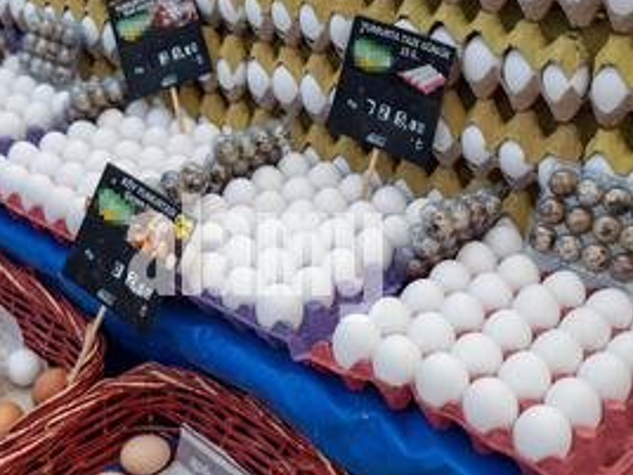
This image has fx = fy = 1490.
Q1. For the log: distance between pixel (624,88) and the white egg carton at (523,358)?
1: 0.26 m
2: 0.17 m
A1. 1

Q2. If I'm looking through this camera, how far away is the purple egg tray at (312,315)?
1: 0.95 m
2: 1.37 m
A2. 2

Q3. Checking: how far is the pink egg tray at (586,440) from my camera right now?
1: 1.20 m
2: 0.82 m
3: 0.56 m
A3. 1

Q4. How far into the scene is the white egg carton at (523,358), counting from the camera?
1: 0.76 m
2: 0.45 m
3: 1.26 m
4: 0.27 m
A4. 3

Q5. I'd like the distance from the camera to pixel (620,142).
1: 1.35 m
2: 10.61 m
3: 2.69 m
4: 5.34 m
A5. 1

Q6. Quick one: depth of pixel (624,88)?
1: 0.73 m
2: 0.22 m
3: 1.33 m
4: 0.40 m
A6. 3

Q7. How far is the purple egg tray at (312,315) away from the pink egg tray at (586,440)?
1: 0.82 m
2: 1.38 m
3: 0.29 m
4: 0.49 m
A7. 3

